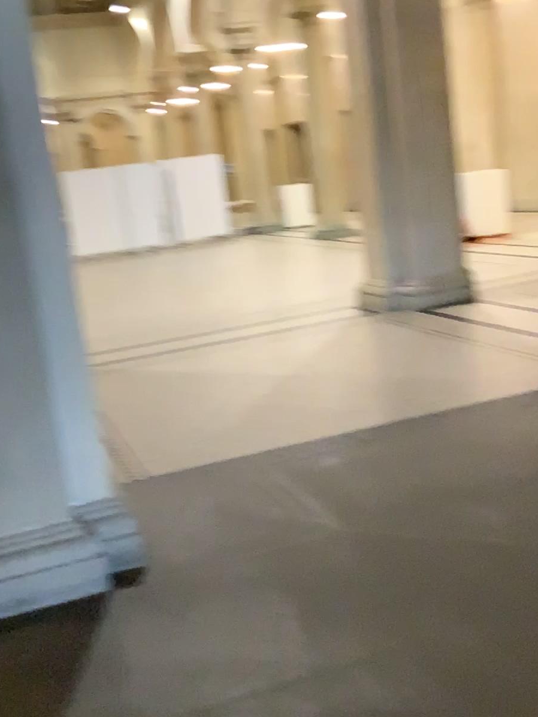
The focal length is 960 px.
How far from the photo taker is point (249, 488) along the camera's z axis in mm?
4690

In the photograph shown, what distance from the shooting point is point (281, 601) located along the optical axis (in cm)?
347

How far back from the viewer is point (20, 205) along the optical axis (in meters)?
3.55

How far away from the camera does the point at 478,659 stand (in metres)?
2.90

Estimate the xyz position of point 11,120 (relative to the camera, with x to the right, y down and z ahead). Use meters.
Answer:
(-0.96, -0.89, 3.57)

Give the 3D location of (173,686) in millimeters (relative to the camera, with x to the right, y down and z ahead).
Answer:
(-296, 1015, 2970)

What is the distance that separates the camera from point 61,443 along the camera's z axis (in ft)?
12.5

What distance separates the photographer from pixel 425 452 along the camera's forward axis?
4.86 metres

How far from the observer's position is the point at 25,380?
3631mm

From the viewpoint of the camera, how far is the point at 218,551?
3995mm

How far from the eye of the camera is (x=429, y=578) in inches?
137

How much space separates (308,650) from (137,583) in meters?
0.94

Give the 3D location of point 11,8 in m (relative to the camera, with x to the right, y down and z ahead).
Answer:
(-0.96, -1.31, 3.55)
